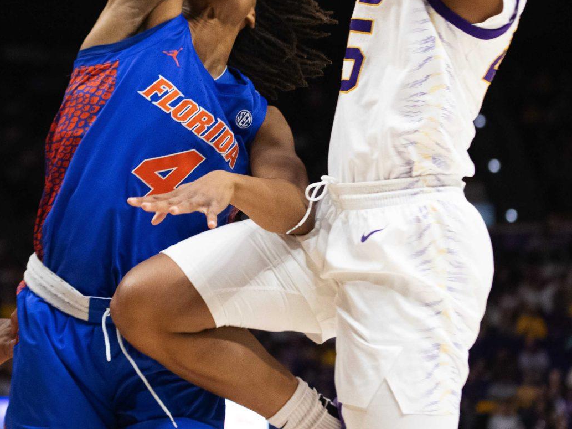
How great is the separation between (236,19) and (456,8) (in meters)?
1.03

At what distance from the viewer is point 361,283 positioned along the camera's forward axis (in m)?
3.29

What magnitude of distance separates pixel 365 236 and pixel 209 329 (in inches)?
20.8

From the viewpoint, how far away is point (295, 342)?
18.0 meters

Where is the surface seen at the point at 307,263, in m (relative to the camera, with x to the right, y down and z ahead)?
(0.06, 0.13, 3.51)

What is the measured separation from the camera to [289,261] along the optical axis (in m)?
3.51

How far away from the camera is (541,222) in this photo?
19.8 m

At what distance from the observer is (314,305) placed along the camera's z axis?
11.6 ft

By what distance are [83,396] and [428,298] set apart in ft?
3.45

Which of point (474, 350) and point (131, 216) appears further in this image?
point (474, 350)

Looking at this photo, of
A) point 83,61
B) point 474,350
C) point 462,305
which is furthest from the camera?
point 474,350

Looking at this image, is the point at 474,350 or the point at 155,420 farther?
the point at 474,350

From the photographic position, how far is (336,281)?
3.37m

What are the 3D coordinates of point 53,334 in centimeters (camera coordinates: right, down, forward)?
(-65, 33, 373)

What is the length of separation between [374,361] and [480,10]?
914 mm

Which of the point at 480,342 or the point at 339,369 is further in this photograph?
the point at 480,342

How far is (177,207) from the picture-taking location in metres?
3.15

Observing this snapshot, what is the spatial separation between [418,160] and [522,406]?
12364 millimetres

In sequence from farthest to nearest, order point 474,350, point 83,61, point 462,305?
point 474,350
point 83,61
point 462,305

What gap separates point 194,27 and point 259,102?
313mm

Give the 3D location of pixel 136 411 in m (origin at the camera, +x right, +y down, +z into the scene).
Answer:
(-0.41, 0.54, 3.70)

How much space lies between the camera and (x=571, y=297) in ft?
59.5

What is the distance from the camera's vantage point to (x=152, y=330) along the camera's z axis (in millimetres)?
3426
